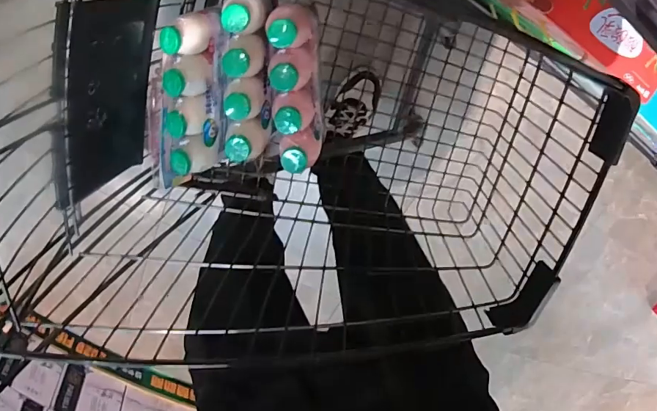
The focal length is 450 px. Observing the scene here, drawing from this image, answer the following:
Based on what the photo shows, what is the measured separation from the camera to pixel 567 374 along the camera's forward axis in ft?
5.485

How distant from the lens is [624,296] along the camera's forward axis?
1482 mm

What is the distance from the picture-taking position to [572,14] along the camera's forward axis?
0.519 m

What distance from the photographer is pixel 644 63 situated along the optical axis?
556mm

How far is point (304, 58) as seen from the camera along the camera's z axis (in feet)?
1.690

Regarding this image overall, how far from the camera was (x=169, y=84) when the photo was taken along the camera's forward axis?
519mm

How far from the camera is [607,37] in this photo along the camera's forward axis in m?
0.532

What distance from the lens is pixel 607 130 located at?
38.1 cm

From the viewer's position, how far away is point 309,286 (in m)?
1.138
